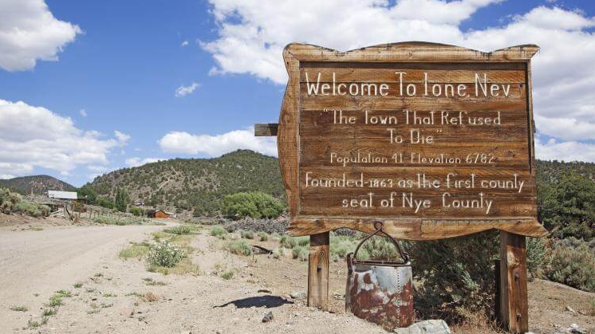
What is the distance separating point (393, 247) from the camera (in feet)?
39.3

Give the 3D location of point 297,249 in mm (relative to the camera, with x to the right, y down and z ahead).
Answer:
(13, 2819, 15246)

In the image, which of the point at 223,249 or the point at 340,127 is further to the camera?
the point at 223,249

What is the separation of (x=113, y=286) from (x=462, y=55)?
7389mm

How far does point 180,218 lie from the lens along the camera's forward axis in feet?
229

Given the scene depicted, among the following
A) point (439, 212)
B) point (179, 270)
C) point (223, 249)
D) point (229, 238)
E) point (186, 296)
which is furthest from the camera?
point (229, 238)

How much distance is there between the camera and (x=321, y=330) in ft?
15.8

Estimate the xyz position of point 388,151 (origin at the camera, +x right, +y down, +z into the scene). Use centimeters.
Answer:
(115, -20, 565)

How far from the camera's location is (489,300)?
638 centimetres

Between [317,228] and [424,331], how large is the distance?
168 centimetres

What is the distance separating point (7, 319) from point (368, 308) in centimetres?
474

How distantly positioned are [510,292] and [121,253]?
10.3 meters

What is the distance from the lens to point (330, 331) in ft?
15.7

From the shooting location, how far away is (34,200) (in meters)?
42.3

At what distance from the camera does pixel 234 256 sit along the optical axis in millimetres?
14383

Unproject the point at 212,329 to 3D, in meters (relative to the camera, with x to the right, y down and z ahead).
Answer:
(-0.98, 1.88, 5.12)

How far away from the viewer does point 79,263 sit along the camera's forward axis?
34.7 ft

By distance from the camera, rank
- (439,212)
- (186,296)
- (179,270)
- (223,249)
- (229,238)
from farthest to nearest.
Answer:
(229,238) → (223,249) → (179,270) → (186,296) → (439,212)

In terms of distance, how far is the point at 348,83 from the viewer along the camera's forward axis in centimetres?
574

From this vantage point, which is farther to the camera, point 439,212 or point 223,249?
point 223,249

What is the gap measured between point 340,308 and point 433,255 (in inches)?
68.5

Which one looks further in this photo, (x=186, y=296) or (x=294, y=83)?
(x=186, y=296)

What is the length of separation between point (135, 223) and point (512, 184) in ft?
134
